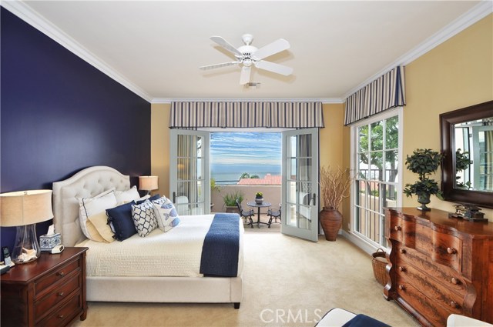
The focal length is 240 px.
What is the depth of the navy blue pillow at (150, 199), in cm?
327.7
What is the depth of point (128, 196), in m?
3.162
